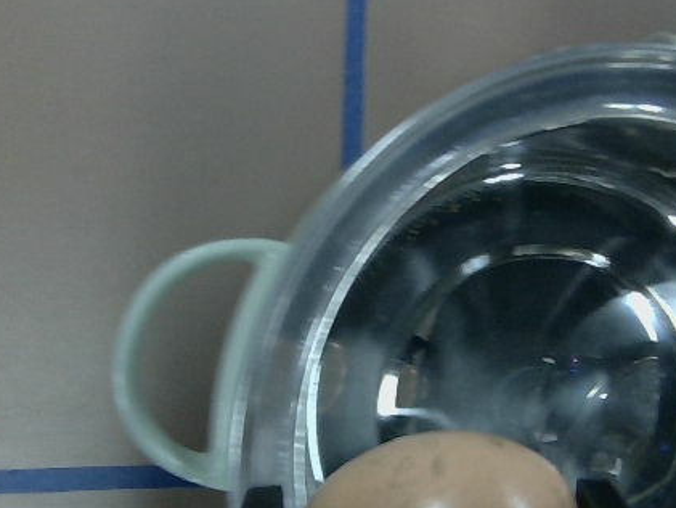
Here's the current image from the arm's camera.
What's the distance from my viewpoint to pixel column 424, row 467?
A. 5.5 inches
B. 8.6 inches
A
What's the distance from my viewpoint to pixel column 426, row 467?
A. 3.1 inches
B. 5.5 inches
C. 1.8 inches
B
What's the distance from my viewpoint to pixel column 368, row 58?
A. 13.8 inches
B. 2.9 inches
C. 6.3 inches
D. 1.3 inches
A
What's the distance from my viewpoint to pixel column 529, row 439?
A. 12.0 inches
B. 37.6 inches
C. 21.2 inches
A
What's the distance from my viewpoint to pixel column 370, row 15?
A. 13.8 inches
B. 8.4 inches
A
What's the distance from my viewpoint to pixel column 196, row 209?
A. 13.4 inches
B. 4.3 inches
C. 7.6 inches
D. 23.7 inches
A
